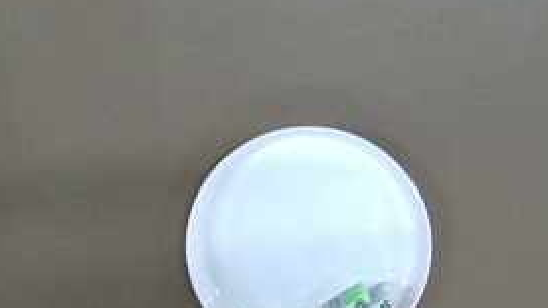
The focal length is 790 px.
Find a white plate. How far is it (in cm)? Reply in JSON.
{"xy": [306, 213], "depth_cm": 60.0}
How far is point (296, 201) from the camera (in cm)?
59.9
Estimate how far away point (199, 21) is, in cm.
58.6
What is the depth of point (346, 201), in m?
0.598
